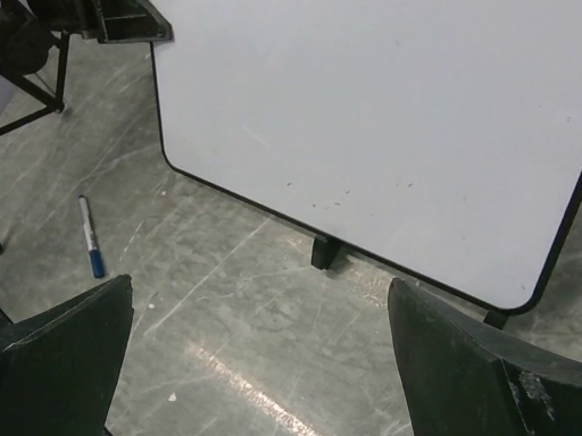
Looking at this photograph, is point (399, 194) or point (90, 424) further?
point (399, 194)

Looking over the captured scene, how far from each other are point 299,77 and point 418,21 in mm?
108

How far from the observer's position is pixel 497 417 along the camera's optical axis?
77 millimetres

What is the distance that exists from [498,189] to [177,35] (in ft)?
1.120

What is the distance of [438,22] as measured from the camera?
298 mm

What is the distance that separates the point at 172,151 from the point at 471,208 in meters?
0.356

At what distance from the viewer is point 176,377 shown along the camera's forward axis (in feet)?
1.463

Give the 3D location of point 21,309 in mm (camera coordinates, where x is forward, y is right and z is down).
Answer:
(600, -376, 127)

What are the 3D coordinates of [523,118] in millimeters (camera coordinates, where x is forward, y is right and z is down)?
(277, 141, -60)

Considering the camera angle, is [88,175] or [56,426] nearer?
[56,426]

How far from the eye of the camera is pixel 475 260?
0.312m

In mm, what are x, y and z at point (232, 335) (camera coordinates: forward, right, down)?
(437, -58, 117)

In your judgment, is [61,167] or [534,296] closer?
[534,296]

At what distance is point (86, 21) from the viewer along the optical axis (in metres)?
0.462

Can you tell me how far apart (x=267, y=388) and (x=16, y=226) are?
0.513 metres

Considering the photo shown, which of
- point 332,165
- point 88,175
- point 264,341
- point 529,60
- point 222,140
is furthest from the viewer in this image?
point 88,175

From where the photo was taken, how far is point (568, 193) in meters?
0.268

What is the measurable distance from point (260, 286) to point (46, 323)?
34.9 centimetres

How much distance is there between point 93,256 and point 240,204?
216 mm

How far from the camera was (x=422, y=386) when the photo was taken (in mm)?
115

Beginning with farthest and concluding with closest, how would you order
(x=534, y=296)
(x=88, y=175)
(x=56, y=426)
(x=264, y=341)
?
(x=88, y=175) > (x=264, y=341) > (x=534, y=296) > (x=56, y=426)

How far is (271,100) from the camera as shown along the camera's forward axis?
0.404 meters

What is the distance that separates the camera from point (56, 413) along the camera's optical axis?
96 millimetres
